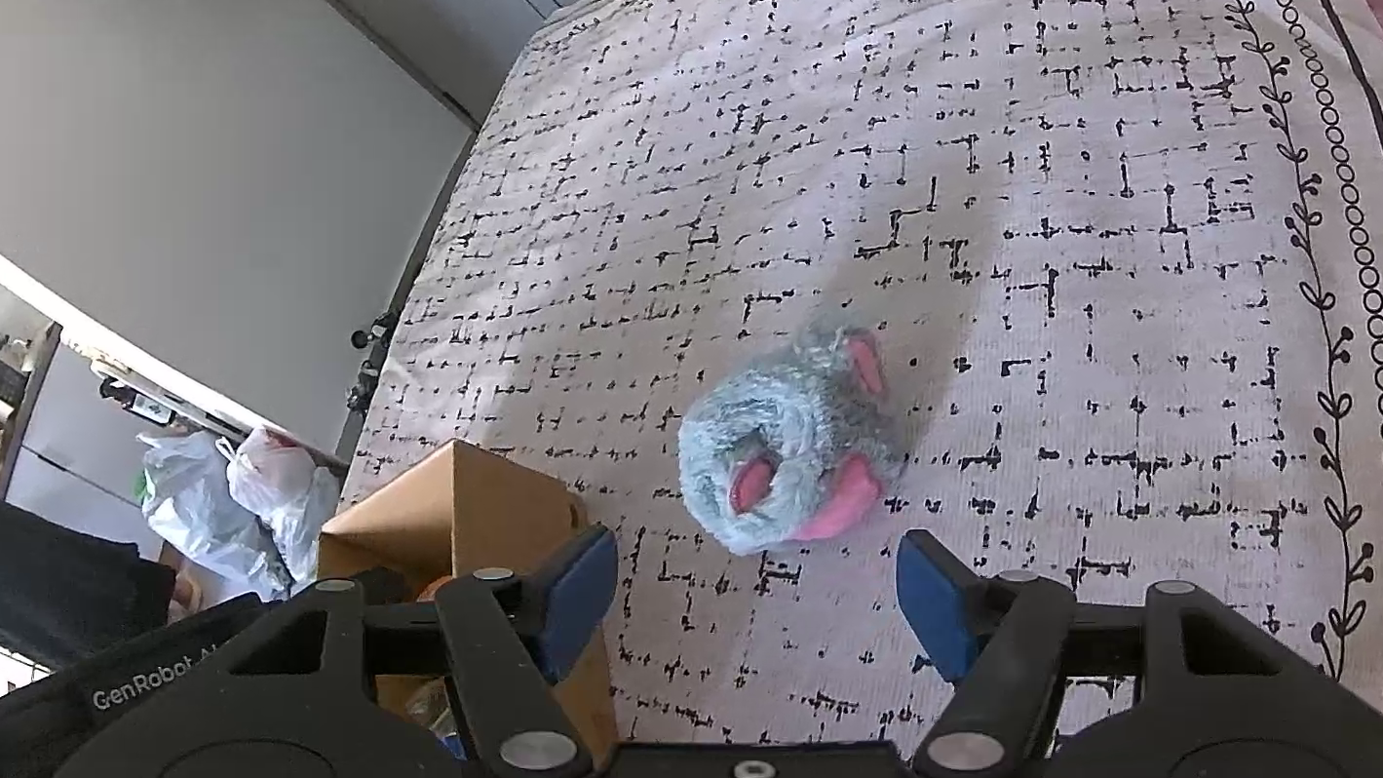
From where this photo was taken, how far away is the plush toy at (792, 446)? Around 265 millimetres.
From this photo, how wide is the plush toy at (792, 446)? Around 91 millimetres.
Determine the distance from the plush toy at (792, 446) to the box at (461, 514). Around 158 millimetres.
